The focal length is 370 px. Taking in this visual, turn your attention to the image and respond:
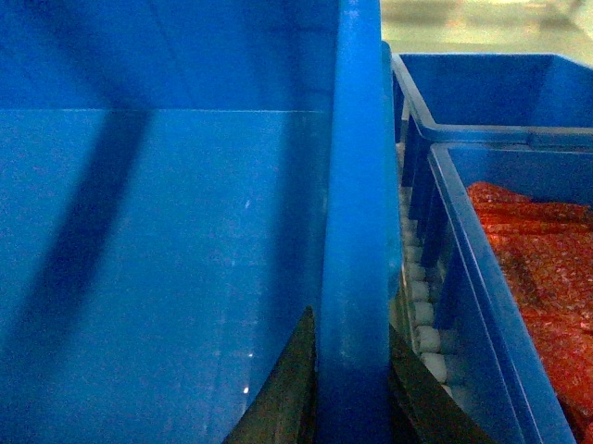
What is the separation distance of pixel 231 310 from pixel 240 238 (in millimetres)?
54

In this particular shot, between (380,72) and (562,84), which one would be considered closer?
(380,72)

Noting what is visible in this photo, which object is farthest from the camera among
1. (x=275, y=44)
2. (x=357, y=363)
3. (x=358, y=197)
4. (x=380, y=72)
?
(x=275, y=44)

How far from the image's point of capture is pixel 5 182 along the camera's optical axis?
0.984 ft

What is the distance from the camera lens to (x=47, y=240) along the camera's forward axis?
0.274 meters

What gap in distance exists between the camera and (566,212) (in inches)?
15.65

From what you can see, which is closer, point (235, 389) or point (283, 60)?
point (235, 389)

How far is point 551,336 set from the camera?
0.948ft

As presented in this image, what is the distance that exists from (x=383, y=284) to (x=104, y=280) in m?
0.231

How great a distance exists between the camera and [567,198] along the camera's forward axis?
0.438 meters

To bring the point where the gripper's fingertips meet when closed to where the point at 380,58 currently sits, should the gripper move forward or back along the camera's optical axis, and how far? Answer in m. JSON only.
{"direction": "forward", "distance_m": 0.032}

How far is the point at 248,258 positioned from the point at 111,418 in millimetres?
123

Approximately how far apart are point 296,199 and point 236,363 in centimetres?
12.4

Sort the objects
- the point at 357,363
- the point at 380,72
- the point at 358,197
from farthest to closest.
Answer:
1. the point at 380,72
2. the point at 358,197
3. the point at 357,363

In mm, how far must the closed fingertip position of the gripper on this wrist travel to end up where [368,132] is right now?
52

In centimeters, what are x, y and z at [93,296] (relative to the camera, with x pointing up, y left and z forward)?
(-4.6, 14.2, 24.9)

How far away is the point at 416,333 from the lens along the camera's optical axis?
0.428m

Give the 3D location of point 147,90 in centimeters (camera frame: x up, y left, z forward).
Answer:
(11.7, 13.0, 31.0)

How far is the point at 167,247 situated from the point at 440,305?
27.1 cm

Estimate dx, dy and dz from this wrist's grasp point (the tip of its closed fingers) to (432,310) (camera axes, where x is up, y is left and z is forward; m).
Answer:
(-0.076, -0.147, 0.342)

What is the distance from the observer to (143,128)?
1.040 feet

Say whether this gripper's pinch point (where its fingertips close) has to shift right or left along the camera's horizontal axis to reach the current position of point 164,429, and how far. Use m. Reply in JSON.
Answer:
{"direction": "left", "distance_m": 0.086}

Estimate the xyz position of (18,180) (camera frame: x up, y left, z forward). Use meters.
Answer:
(0.039, 0.232, 0.301)

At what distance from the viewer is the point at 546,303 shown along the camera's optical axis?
0.316 meters

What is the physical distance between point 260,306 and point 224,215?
0.078m

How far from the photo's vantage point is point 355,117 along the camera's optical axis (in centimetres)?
10.8
